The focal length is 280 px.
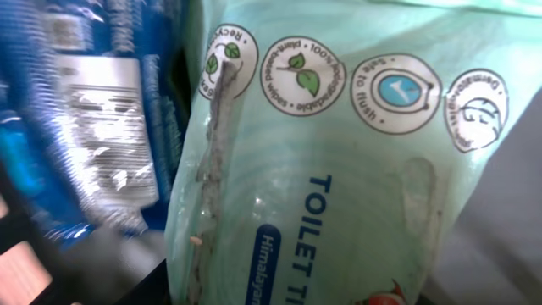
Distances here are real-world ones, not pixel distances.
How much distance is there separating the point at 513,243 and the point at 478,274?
0.66 inches

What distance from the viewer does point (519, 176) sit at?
0.090m

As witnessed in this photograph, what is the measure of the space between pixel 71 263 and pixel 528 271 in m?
0.168

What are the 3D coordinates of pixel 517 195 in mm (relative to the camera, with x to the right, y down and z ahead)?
(83, 14, 92)

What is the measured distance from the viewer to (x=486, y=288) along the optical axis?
0.339ft

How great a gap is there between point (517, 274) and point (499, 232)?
0.81 inches

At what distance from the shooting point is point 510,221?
9.5cm

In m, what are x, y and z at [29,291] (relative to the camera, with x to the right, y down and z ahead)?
(-0.079, 0.045, 0.089)

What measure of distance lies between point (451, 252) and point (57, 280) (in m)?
0.143

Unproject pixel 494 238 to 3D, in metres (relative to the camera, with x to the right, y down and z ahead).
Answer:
(0.080, 0.030, 0.097)

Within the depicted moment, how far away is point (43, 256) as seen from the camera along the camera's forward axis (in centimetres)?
9.3

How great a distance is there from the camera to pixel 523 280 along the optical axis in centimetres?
10.2

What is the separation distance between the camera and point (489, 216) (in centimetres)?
9.5

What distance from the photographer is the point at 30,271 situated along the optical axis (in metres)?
0.089

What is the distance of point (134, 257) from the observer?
0.108m

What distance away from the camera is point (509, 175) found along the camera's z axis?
0.090 meters
